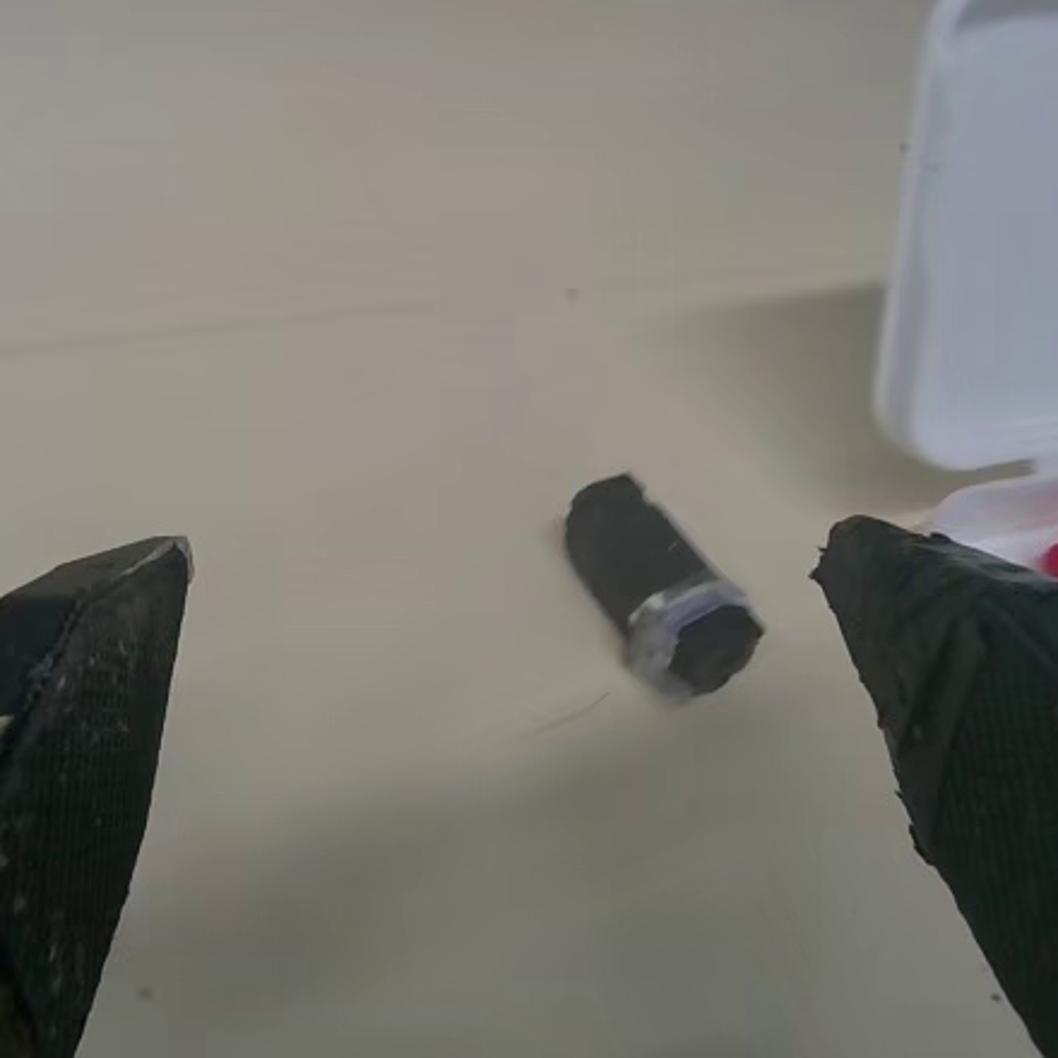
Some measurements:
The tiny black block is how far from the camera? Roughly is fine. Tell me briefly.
About 163 millimetres from the camera.

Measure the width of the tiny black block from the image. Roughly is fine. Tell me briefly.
Something like 20 millimetres.

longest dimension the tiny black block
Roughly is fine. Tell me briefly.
close to 41 millimetres

